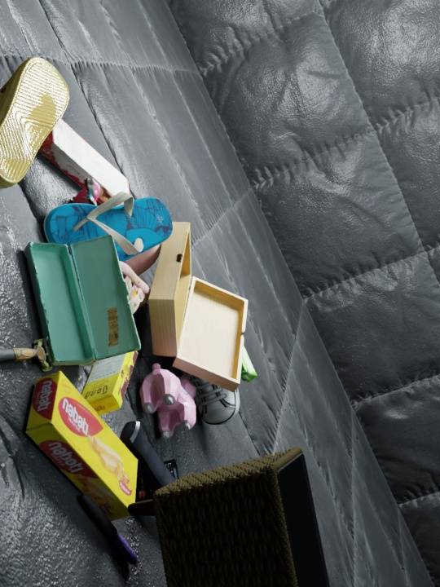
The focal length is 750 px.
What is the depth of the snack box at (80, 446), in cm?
96.9
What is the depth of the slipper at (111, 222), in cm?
123.5
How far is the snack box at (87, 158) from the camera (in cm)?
136.7
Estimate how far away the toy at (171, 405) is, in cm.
127.6
